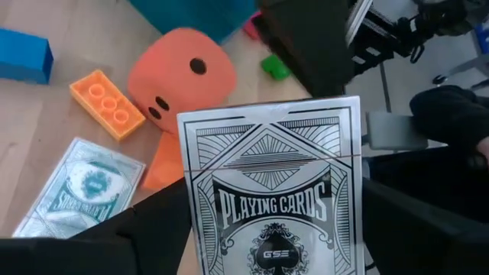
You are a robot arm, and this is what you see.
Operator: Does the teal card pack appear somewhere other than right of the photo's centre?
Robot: yes
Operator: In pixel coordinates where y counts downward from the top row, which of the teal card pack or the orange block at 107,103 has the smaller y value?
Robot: the orange block
